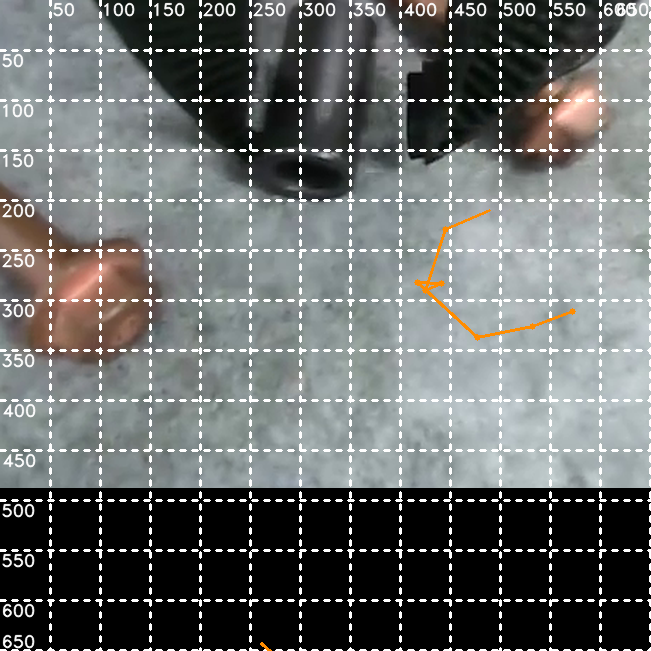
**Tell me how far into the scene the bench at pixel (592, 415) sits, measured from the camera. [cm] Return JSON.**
{"value_cm": 9.4}

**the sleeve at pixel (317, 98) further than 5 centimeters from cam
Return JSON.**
{"value": true}

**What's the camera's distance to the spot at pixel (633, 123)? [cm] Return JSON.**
{"value_cm": 11.6}

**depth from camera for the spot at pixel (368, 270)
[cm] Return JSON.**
{"value_cm": 10.3}

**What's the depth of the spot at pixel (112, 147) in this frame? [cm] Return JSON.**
{"value_cm": 10.9}

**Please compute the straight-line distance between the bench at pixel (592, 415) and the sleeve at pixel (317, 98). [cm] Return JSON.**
{"value_cm": 6.4}

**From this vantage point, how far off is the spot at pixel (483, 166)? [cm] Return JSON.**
{"value_cm": 11.1}

